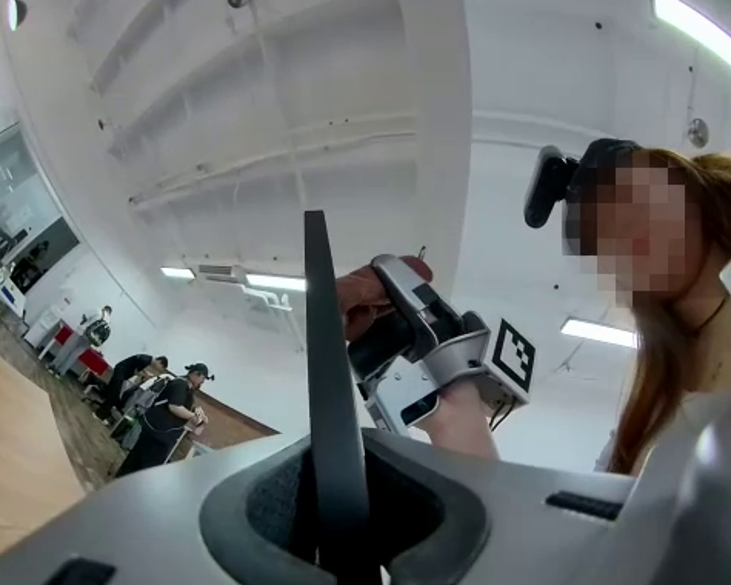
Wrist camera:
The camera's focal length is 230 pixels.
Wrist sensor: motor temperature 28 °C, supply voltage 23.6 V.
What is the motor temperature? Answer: 28 °C
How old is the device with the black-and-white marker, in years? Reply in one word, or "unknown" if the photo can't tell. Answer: Unknown
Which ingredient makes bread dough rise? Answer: Yeast
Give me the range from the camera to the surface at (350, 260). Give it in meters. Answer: 3.10
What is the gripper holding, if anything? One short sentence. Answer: It isn't clearly holding anything, though a dark, flat upright piece rises in front of the camera.
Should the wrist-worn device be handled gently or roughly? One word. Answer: Gently
